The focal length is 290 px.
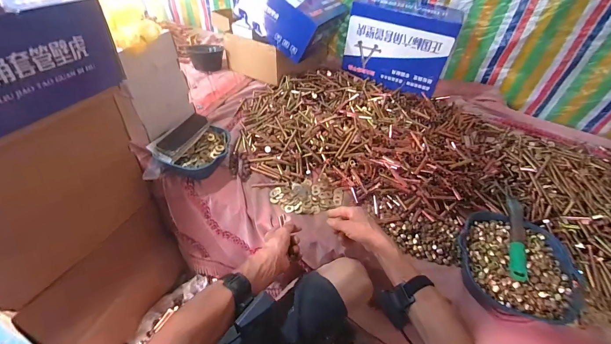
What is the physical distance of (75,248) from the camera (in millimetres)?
713

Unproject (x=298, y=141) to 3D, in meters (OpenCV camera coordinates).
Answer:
(-0.022, -0.091, 0.877)

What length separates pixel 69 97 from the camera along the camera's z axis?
0.567 metres

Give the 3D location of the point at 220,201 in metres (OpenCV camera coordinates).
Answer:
(-0.227, 0.078, 0.780)

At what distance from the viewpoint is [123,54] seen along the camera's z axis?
659mm

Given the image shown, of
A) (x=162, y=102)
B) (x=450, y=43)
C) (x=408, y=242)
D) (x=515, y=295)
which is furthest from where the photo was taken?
(x=450, y=43)

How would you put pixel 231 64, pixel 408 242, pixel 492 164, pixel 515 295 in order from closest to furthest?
1. pixel 515 295
2. pixel 408 242
3. pixel 492 164
4. pixel 231 64

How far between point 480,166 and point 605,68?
72.6 centimetres

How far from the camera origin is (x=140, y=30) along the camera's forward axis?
66.6cm

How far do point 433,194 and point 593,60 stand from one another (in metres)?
0.885

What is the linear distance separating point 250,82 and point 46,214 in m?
0.827

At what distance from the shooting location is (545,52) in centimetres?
110.9

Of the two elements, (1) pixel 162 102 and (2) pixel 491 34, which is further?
(2) pixel 491 34

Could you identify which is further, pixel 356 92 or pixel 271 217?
pixel 356 92

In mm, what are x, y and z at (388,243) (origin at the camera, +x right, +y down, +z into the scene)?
(156, 133, 551)

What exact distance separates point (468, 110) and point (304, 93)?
67.8cm

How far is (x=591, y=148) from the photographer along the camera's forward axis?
3.681 feet

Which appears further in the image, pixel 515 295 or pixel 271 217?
pixel 271 217

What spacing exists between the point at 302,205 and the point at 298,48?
600 millimetres

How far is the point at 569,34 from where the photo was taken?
1033 millimetres

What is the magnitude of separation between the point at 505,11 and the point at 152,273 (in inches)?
60.58

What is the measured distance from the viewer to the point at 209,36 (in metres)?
1.494

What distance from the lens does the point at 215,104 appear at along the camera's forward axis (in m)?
1.083
